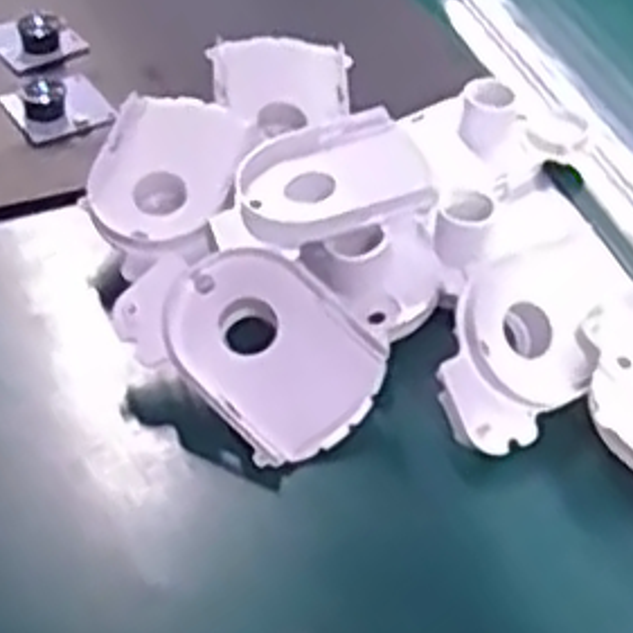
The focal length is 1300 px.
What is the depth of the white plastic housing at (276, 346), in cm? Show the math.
Edges: (189, 268), (352, 431)
Real span ≈ 9.3 cm
Span in pixels = √((352 − 189)² + (431 − 268)²) = 231 px
Distance = focal length × real span ÷ span in pixels = 1300 × 9.3 ÷ 231 = 52.3 cm
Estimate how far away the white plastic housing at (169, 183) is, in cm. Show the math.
Edges: (195, 99), (129, 252)
Real span ≈ 7.6 cm
Span in pixels = √((195 − 129)² + (252 − 99)²) = 167 px
Distance = focal length × real span ÷ span in pixels = 1300 × 7.6 ÷ 167 = 59.2 cm
